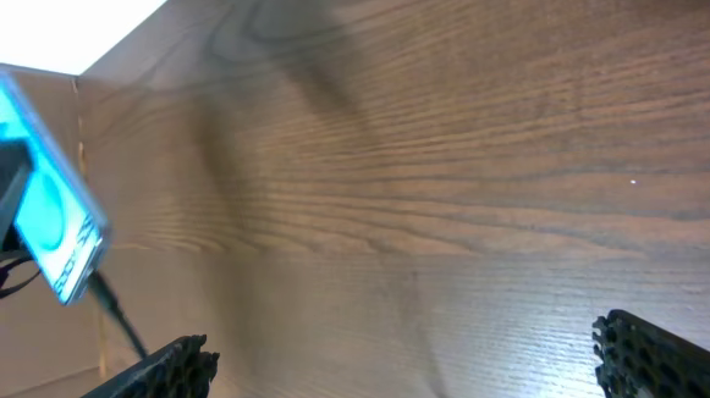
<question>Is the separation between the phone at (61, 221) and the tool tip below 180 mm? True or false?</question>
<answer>False.</answer>
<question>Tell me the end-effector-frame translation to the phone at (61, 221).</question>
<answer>Left by 186 mm, down by 26 mm and forward by 128 mm.</answer>
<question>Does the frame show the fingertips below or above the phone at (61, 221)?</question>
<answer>Below.</answer>
